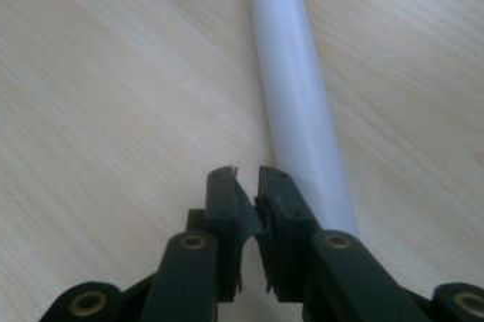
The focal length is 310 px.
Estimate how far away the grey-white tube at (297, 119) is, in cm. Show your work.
Physical size: about 2.4 cm
Edges: (271, 126), (329, 112)
Apparent size = sqrt((329 - 271)^2 + (126 - 112)^2) = 60 px
Distance = focal length * physical size / apparent size = 310 * 2.4 / 60 = 12.4 cm
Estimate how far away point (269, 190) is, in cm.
8.6
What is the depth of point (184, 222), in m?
0.131
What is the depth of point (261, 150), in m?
0.138
